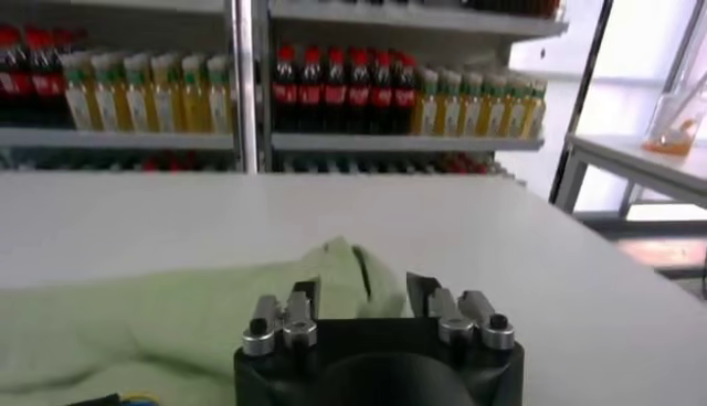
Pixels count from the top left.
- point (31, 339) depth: 10.1 in
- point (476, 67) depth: 52.0 in
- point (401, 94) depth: 43.1 in
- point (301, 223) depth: 17.4 in
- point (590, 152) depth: 39.3 in
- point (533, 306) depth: 12.9 in
